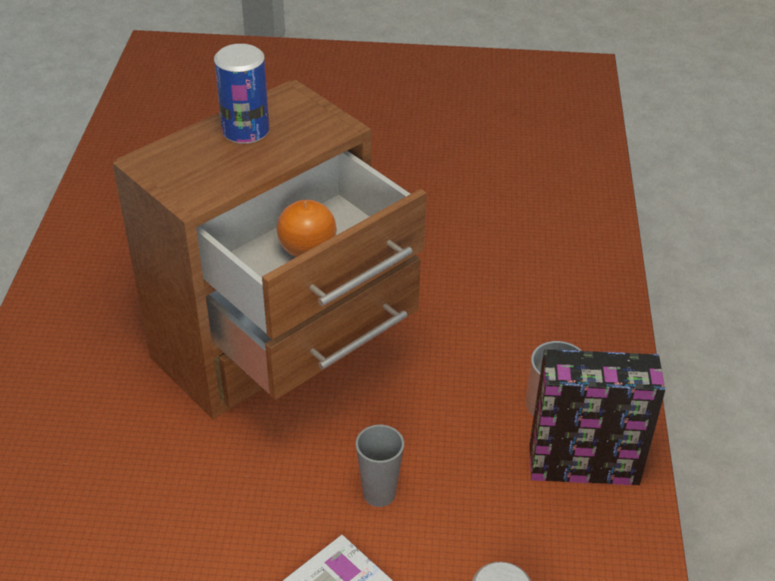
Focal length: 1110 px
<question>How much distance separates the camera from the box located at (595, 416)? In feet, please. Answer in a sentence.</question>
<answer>From the viewpoint of this photo, the box located at (595, 416) is 4.9 feet away.</answer>
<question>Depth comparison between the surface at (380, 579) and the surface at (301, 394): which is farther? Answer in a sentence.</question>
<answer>Given the surface at (380, 579) and the surface at (301, 394), the farther one from the lens is the surface at (301, 394).</answer>
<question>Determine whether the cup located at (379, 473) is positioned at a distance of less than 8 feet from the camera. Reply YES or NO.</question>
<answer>YES.</answer>
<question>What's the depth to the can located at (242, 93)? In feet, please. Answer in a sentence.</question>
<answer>The can located at (242, 93) appears at a camera distance of 4.8 feet.</answer>
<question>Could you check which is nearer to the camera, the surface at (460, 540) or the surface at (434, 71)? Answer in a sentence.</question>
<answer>Between the surface at (460, 540) and the surface at (434, 71), the one that comes first in depth is the surface at (460, 540).</answer>
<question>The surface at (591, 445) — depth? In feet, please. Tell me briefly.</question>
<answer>The surface at (591, 445) is at a depth of 5.0 feet.</answer>
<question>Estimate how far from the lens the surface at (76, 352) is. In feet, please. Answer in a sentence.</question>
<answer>Relative to the camera, the surface at (76, 352) sits at a depth of 5.8 feet.</answer>
